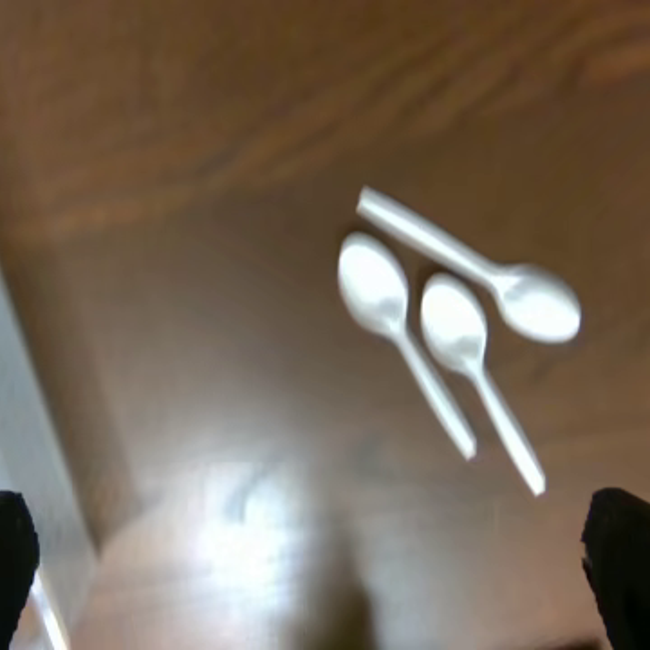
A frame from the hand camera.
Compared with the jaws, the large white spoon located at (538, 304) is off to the right.
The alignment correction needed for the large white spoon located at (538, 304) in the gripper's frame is 15.6 centimetres right and 7.7 centimetres down.
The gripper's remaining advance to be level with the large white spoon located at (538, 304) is 28.2 centimetres.
